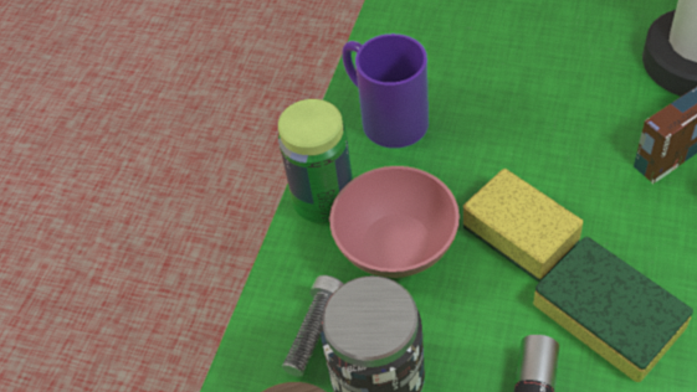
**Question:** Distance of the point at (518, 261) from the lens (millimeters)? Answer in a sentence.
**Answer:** It's 844 millimeters away.

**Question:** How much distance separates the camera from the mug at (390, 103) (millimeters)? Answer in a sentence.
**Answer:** It's roughly 897 millimeters from the lens.

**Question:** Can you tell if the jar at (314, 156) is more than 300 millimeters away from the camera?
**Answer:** yes

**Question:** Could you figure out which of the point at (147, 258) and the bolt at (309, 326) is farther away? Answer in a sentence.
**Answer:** The point at (147, 258) is the farther one.

